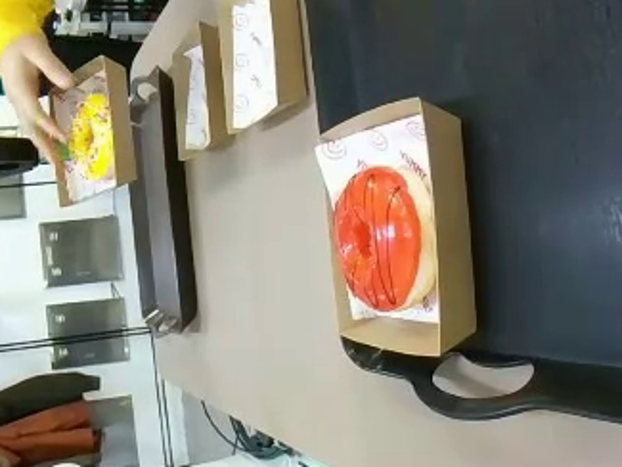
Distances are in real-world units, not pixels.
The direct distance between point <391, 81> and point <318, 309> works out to 9 inches.
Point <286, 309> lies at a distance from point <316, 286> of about 3 inches.
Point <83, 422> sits 157 inches from the camera.
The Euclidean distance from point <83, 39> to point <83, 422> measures 91 inches.
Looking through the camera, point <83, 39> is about 118 inches away.
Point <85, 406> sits 158 inches from the camera.
